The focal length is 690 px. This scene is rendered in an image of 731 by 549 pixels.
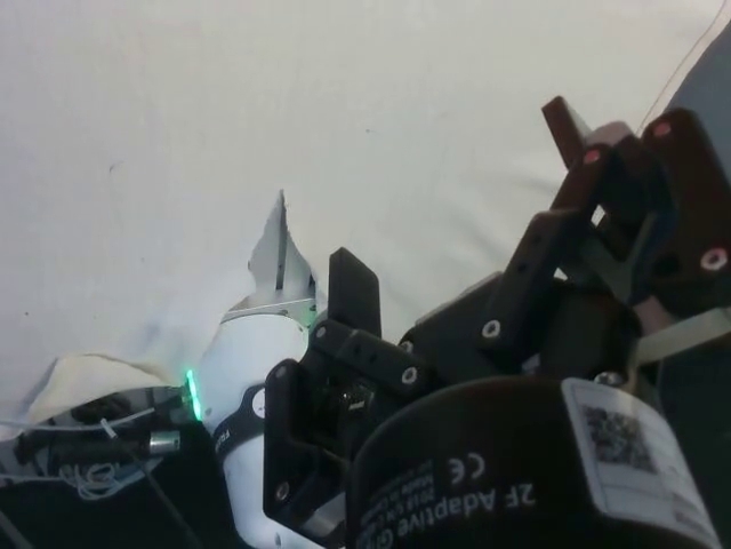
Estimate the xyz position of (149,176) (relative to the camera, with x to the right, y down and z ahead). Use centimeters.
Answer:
(-19.1, -9.6, 61.1)

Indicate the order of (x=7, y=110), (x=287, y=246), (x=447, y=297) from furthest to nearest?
(x=447, y=297) → (x=287, y=246) → (x=7, y=110)

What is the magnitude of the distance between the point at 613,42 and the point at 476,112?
14.0 centimetres

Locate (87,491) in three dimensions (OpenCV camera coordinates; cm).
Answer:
(-38.9, 28.4, 97.5)

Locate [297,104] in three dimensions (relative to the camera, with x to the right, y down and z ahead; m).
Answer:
(-0.060, -0.157, 0.600)

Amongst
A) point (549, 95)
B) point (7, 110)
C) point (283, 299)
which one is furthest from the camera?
point (283, 299)

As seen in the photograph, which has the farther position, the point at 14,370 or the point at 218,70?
the point at 14,370

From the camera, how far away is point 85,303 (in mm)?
718

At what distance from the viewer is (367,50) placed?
0.578 meters

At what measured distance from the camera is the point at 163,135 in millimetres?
582

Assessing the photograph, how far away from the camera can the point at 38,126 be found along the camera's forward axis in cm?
54.0

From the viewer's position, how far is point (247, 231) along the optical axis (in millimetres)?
705

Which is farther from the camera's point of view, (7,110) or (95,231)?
(95,231)

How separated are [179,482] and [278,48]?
2.238 ft

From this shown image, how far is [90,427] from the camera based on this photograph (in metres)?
0.871

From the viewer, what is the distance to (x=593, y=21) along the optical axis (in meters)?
0.627

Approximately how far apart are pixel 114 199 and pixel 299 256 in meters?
0.207

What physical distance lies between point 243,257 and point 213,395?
15.9 centimetres

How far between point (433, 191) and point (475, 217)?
8.5cm

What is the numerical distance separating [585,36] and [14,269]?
567 millimetres

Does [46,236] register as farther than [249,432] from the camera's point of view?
No

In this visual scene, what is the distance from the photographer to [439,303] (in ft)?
3.052

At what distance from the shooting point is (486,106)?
0.672m
